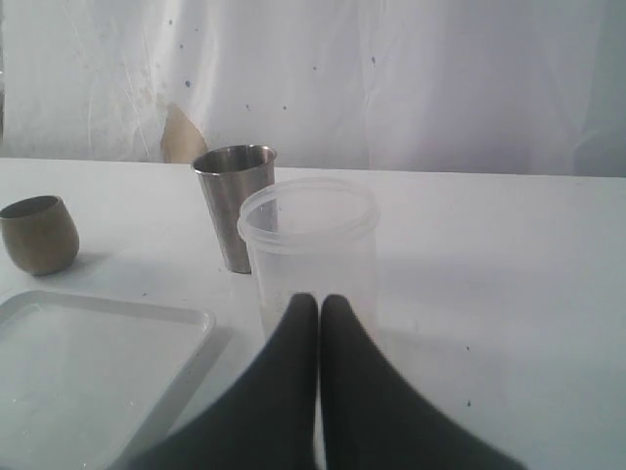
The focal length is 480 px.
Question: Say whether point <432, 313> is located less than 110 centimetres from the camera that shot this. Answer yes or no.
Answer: yes

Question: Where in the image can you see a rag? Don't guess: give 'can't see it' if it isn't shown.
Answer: can't see it

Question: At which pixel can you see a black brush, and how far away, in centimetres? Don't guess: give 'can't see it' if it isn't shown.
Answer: can't see it

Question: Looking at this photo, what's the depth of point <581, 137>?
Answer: approximately 70.8 centimetres

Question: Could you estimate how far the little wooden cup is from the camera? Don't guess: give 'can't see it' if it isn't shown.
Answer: approximately 55.2 centimetres

